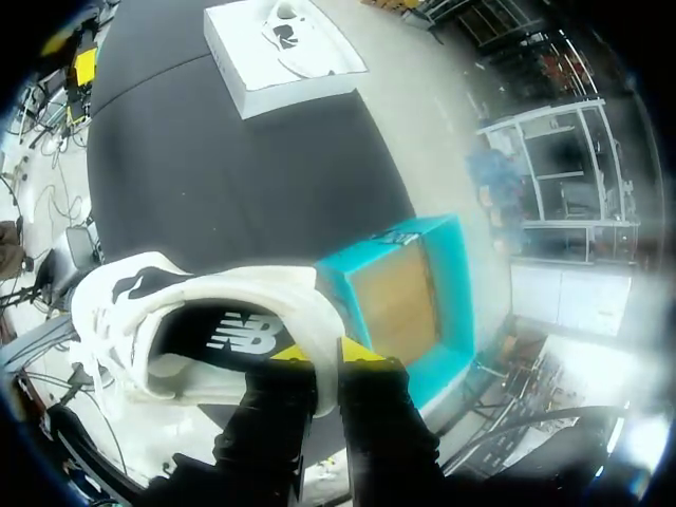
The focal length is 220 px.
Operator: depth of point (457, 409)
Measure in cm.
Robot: 208.4cm
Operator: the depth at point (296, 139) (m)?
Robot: 0.424m
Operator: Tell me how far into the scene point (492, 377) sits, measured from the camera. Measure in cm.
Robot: 226.7cm
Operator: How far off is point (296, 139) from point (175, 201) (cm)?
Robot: 27.6cm
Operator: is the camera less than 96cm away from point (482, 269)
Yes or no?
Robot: no
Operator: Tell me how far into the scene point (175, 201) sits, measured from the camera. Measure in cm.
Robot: 34.4cm
